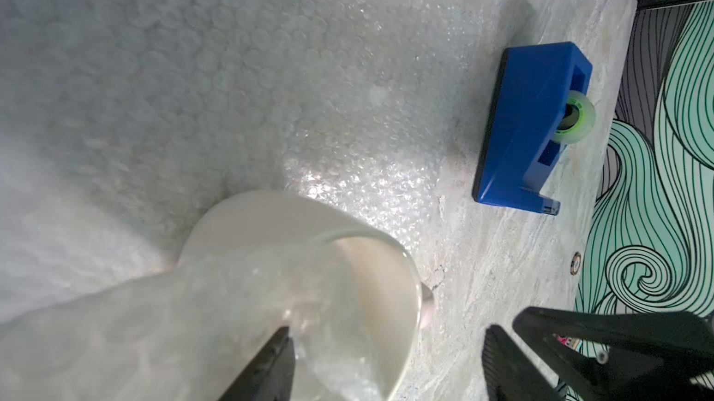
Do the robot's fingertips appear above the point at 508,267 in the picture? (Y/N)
N
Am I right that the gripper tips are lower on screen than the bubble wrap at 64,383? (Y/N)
N
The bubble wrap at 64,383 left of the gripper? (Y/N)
Y
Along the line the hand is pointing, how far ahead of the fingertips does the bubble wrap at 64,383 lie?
about 1.7cm
